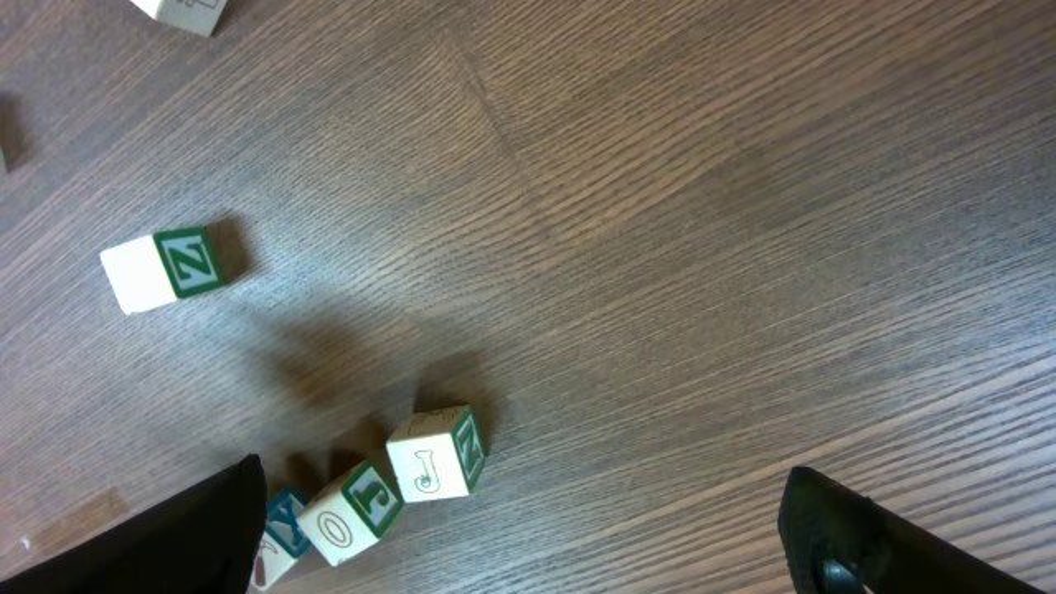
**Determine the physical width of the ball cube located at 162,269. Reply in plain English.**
The physical width of the ball cube located at 162,269 comes out to 0.028 m.

